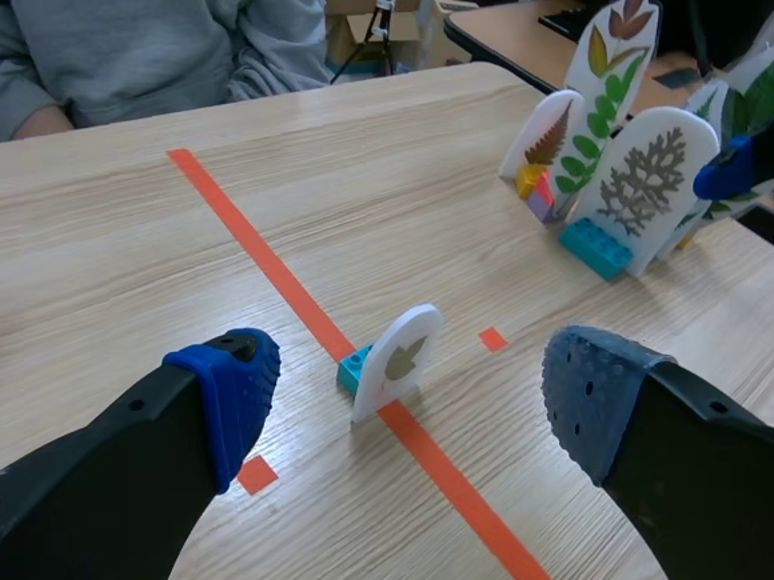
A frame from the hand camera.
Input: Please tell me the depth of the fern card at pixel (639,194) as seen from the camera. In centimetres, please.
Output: 48.0
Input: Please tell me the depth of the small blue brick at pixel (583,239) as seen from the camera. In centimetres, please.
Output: 51.4
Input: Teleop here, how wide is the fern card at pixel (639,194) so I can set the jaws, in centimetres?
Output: 8.9
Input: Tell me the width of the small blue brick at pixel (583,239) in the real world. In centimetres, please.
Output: 3.5
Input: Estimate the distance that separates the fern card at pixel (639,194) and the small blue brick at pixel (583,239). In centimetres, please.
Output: 6.3
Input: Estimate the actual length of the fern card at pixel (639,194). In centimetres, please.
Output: 12.8
